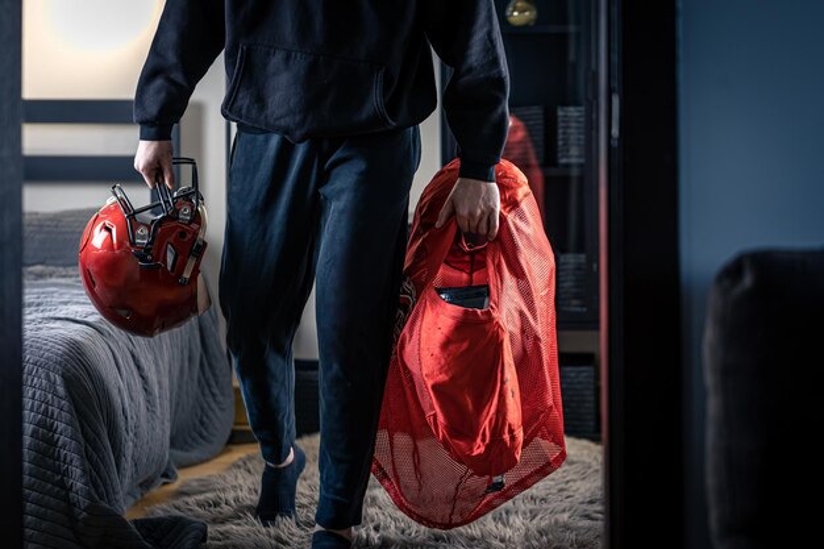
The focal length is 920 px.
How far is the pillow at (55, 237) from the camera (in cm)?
298.8
